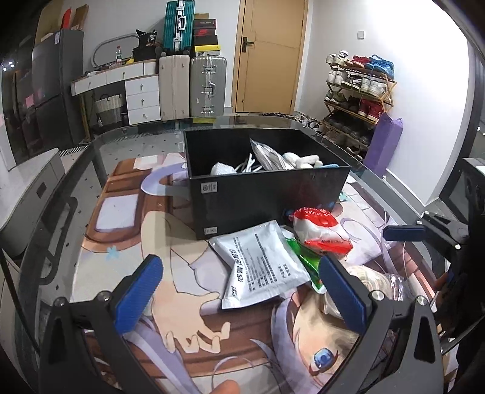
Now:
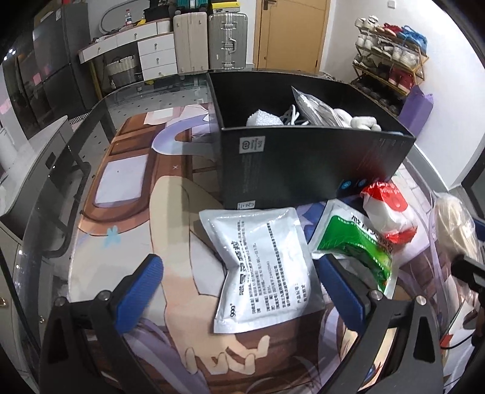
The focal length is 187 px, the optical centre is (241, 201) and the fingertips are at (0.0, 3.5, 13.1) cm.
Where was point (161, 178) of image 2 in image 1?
[149, 212]
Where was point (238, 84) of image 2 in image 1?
[207, 139]
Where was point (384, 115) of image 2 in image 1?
[326, 152]
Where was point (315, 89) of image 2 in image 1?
[272, 138]
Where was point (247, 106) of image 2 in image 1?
[214, 156]
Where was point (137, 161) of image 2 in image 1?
[129, 199]
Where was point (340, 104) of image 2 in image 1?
[293, 148]
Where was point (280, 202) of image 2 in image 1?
[237, 227]
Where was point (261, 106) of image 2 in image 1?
[225, 155]
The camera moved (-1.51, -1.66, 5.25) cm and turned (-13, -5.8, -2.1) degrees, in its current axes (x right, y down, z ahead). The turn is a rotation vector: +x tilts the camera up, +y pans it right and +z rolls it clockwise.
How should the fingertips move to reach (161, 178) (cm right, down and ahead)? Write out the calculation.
Match in image 1: (149, 212)
Lens distortion: too large to triangulate
Estimated depth ≈ 16.1 cm
Right of the camera ≈ -7.5 cm
Down from the camera ≈ -2.2 cm
From the fingertips = (right, down, depth) − fingertips = (-7.5, -2.2, 16.1) − (0.0, 3.5, 13.1) = (-7.5, -5.7, 3.0) cm
Between the fingers? no
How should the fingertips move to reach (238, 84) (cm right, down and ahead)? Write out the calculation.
Match in image 1: (207, 139)
Lens distortion: too large to triangulate
Estimated depth ≈ 16.4 cm
Right of the camera ≈ -0.3 cm
Down from the camera ≈ -12.1 cm
From the fingertips = (right, down, depth) − fingertips = (-0.3, -12.1, 16.4) − (0.0, 3.5, 13.1) = (-0.3, -15.6, 3.3) cm
Between the fingers? no
